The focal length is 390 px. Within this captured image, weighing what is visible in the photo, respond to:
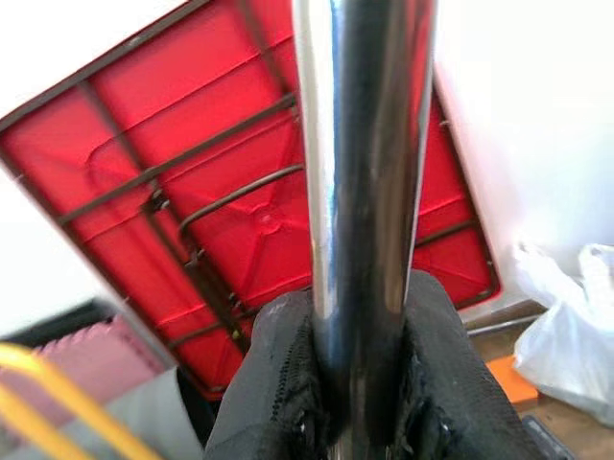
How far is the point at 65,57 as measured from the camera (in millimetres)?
760

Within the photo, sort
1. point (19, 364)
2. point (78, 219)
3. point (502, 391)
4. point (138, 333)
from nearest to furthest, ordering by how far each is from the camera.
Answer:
point (502, 391) < point (19, 364) < point (78, 219) < point (138, 333)

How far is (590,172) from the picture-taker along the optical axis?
88.9 cm

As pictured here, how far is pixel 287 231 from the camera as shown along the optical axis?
88.2 cm

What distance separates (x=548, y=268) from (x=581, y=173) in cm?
23.6

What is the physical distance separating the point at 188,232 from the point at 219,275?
127 mm

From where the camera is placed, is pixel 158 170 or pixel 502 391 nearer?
pixel 502 391

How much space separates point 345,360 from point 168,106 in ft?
2.657

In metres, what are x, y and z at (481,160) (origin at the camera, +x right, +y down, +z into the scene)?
(0.390, -0.144, 0.881)

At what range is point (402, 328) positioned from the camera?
0.071 metres

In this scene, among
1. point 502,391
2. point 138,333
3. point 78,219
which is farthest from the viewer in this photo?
point 138,333

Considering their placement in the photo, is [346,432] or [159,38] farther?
[159,38]

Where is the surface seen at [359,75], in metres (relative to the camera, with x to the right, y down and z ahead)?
(0.010, -0.027, 0.072)

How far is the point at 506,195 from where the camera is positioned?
91.7 centimetres

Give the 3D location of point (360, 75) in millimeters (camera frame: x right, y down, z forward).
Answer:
(10, -27, 72)

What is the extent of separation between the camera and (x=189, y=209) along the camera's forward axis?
0.866 m

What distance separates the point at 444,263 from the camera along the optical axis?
912 mm

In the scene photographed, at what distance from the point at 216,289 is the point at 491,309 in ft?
2.391

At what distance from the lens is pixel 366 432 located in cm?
7.4

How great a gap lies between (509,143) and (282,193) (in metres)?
0.511

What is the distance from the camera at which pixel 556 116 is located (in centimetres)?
83.8

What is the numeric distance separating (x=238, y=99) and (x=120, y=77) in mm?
233

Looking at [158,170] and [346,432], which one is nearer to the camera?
[346,432]
